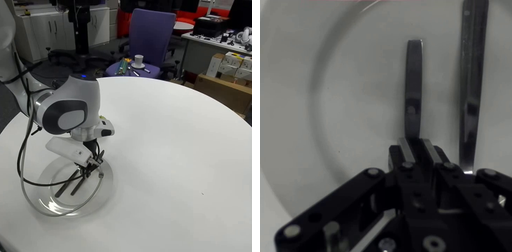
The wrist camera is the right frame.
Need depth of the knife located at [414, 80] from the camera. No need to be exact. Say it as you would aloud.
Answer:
seventeen centimetres
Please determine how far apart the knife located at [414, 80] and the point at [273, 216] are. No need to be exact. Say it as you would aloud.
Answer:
sixteen centimetres
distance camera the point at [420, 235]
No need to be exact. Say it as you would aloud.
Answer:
seven centimetres
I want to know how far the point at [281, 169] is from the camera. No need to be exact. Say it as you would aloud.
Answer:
nineteen centimetres
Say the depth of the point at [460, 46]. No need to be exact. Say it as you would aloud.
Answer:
eighteen centimetres
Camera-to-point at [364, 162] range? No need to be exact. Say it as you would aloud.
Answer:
nineteen centimetres
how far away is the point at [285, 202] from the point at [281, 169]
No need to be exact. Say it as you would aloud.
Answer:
three centimetres
